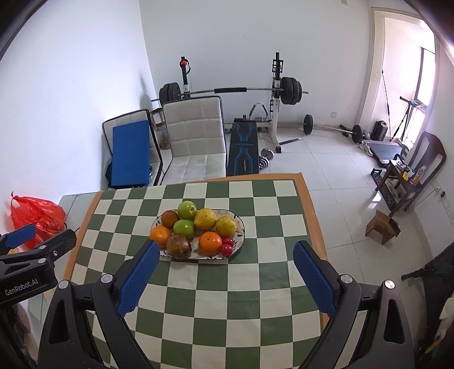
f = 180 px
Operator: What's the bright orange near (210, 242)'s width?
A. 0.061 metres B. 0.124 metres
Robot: A
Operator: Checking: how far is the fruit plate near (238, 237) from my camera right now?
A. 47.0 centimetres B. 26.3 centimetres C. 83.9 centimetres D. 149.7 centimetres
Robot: A
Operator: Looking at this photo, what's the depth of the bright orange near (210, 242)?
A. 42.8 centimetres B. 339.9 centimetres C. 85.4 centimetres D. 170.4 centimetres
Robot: A
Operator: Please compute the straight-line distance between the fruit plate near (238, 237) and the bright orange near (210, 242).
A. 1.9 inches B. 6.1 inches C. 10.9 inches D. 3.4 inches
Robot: D
